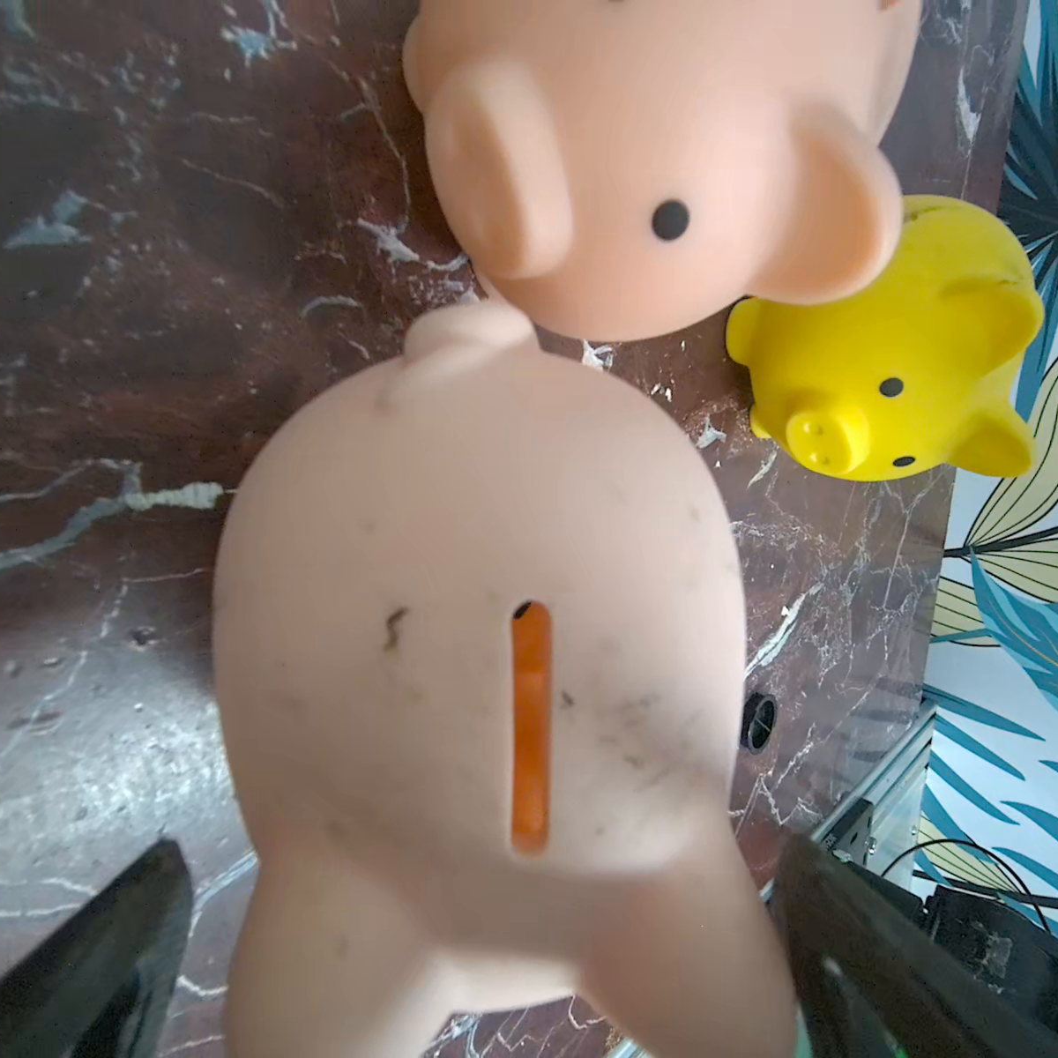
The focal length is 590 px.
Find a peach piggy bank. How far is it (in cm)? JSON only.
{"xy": [660, 167], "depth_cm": 10.8}
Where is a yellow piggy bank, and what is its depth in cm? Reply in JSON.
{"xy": [883, 376], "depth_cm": 22.5}
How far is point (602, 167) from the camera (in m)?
0.110
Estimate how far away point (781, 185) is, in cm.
10.9
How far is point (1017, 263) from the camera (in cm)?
22.7
